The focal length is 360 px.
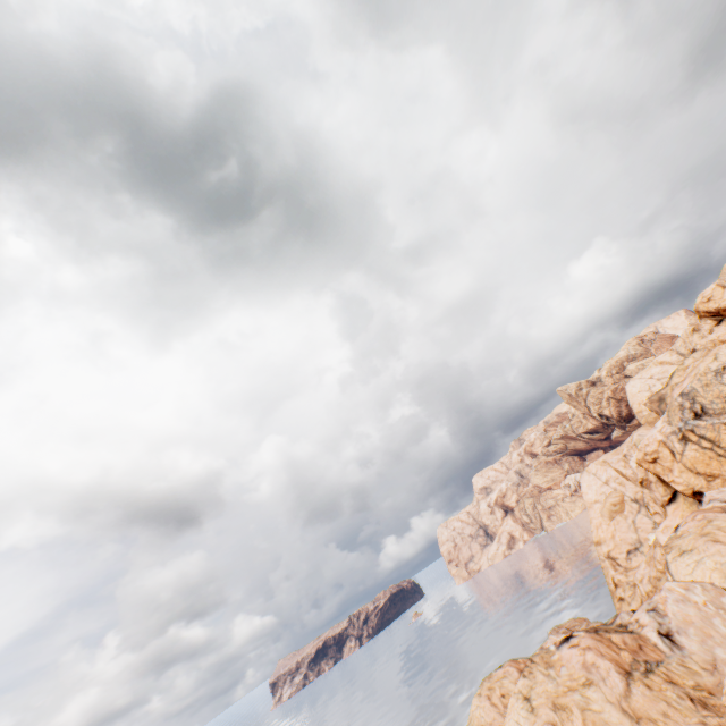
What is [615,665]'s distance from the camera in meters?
19.3

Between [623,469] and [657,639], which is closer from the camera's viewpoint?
[657,639]

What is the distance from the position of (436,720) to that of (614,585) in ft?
131

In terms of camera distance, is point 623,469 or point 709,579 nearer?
point 709,579

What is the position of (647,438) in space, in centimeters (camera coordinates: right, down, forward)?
(4019, 1067, 5134)

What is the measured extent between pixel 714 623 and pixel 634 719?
27.0 feet

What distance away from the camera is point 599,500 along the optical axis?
7150cm

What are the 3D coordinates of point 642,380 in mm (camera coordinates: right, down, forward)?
(55751, 3506, 72375)

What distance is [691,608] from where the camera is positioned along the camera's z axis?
21562mm

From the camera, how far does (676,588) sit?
23062 millimetres

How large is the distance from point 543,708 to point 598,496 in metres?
65.3

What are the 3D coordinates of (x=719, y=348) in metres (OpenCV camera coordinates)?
(45.12, -1.79, 45.91)

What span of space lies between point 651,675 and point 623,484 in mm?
58577

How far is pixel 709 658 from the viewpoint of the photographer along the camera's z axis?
18875 millimetres

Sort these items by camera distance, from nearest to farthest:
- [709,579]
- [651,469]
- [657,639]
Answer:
[657,639], [709,579], [651,469]

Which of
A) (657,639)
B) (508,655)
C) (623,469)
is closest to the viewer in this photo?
(657,639)

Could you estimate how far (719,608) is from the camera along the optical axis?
70.3ft

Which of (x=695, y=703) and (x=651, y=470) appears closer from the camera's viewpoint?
(x=695, y=703)

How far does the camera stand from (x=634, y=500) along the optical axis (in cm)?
6481

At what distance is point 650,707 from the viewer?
17.4m

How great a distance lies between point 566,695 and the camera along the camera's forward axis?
18672 mm

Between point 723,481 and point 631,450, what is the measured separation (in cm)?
2140

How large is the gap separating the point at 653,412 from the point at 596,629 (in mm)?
54397
